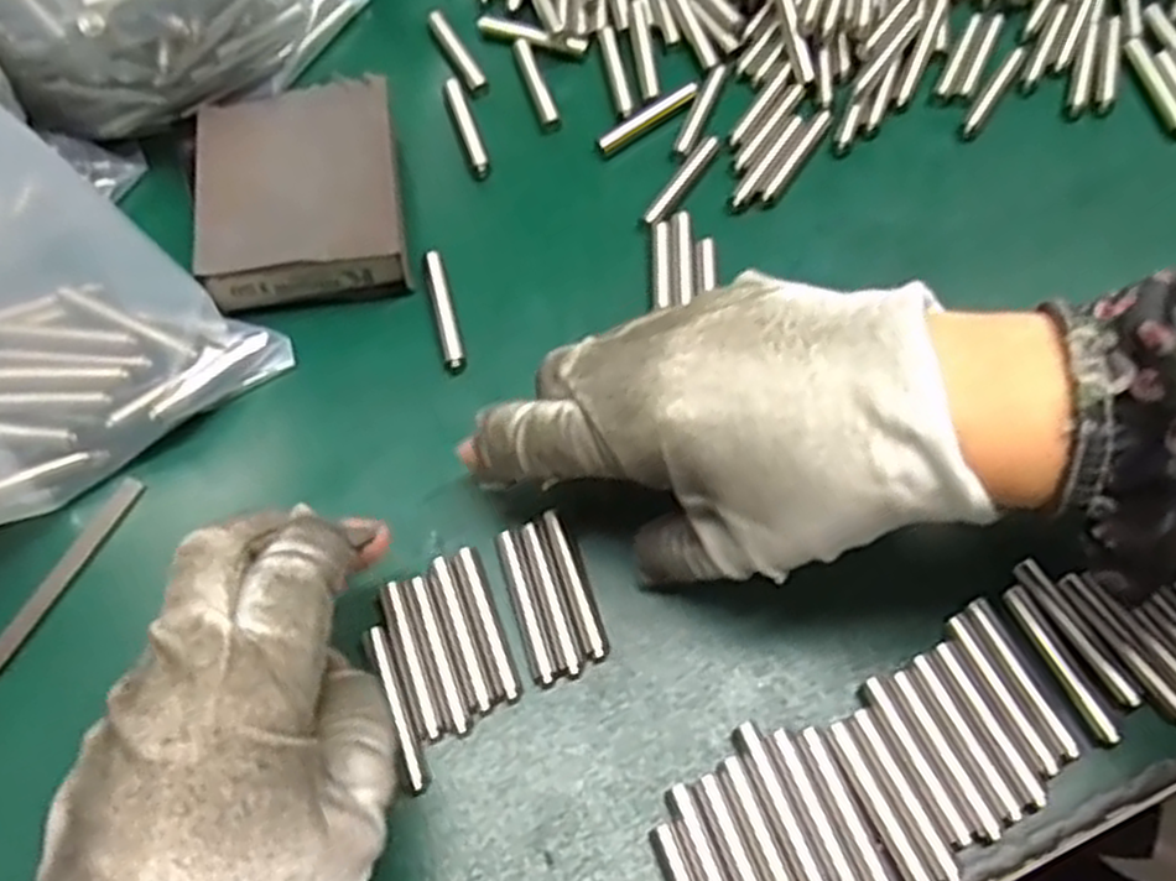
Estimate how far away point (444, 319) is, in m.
0.349
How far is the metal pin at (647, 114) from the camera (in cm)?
39.0
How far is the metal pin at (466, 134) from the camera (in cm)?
39.2
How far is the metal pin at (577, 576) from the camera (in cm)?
30.2
